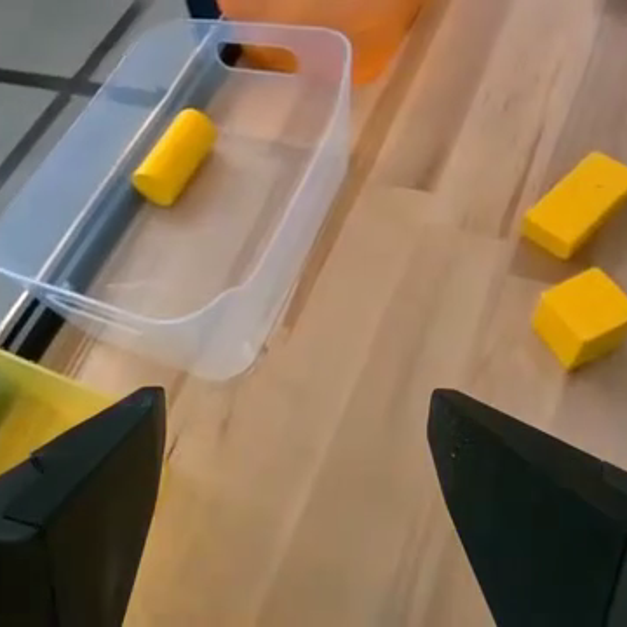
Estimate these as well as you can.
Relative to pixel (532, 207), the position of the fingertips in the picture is lower.
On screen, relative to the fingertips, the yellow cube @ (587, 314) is higher.
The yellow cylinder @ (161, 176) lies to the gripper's left.
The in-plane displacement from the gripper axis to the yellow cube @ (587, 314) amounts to 0.14m right and 0.03m down.
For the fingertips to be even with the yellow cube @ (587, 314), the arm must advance 0.14m.
